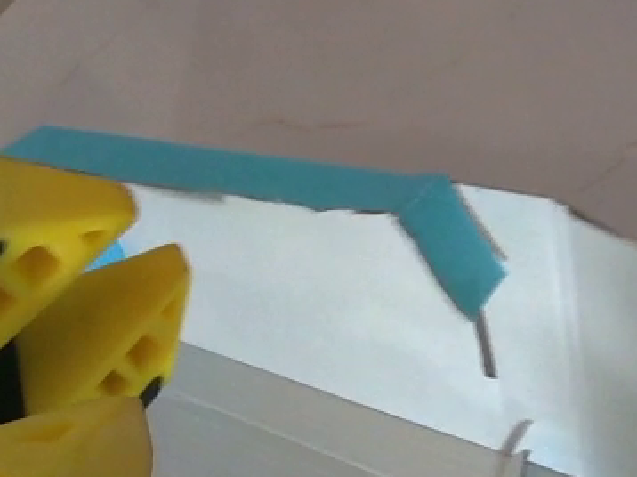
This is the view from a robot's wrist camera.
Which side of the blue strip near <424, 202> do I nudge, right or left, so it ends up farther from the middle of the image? left
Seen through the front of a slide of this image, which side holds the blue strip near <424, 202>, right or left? right
